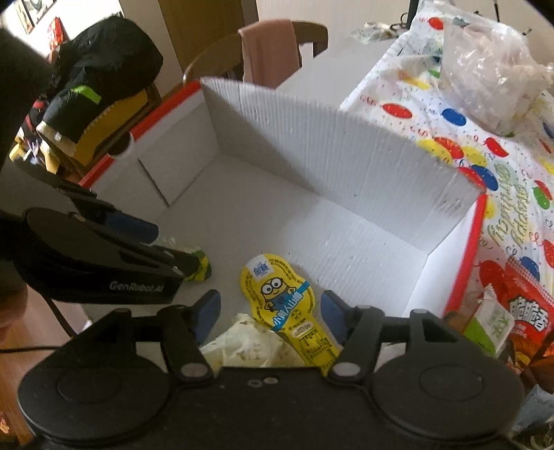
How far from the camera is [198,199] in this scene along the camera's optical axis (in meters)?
0.274

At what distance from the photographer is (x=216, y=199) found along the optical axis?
27.1cm

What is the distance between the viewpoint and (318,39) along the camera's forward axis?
540mm

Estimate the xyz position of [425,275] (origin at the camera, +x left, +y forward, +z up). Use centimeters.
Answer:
(-13.2, 19.1, -3.4)

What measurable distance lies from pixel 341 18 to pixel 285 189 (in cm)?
81.0

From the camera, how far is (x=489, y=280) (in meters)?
0.193

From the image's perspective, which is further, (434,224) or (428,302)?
(434,224)

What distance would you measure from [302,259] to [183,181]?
157mm

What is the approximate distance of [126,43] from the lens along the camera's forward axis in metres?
1.009

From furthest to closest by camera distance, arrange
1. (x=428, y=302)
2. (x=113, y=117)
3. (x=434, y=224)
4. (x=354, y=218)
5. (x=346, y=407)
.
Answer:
(x=113, y=117) > (x=354, y=218) > (x=434, y=224) > (x=428, y=302) > (x=346, y=407)

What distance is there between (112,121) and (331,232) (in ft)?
5.158

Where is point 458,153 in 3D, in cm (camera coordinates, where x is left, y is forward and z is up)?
(-25.4, 27.0, 11.2)

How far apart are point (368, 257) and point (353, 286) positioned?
3.2 cm

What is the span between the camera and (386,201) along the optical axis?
0.203m

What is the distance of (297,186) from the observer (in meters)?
0.265

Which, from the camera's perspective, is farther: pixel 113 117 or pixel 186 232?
pixel 113 117

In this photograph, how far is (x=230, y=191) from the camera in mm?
273

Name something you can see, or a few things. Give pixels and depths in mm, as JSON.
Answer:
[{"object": "yellow cartoon snack pack", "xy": [284, 305], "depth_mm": 201}, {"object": "crumpled pale wrapper", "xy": [249, 343], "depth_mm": 155}]
